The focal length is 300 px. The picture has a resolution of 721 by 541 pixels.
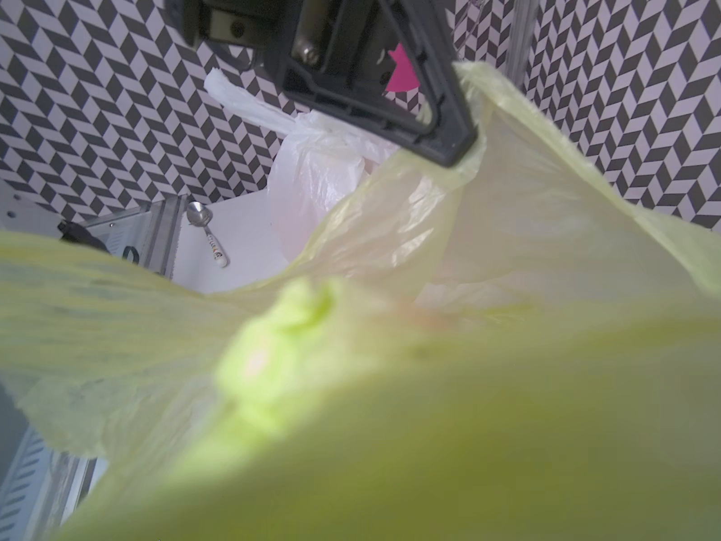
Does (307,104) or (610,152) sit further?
(610,152)

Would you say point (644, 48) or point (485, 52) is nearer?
point (644, 48)

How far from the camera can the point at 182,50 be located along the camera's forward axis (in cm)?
49.2

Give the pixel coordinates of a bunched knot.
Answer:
[327, 133]

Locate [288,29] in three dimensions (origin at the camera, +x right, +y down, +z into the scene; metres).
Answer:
(-0.027, -0.086, 0.121)

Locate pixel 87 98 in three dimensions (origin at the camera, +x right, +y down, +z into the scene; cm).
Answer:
(-43.4, -25.5, 51.5)

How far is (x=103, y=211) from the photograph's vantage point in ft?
2.063

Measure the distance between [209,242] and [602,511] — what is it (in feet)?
1.825

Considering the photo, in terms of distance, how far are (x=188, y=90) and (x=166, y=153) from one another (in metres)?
0.121

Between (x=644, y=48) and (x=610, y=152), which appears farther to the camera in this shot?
(x=610, y=152)

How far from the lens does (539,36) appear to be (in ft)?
1.939

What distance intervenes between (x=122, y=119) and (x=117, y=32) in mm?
121

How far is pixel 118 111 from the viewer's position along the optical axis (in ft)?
1.753

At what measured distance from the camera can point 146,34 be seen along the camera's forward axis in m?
0.475

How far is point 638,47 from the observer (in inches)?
16.31

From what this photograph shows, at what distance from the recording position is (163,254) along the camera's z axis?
519 millimetres

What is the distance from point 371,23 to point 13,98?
668 millimetres

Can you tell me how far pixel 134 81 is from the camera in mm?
511
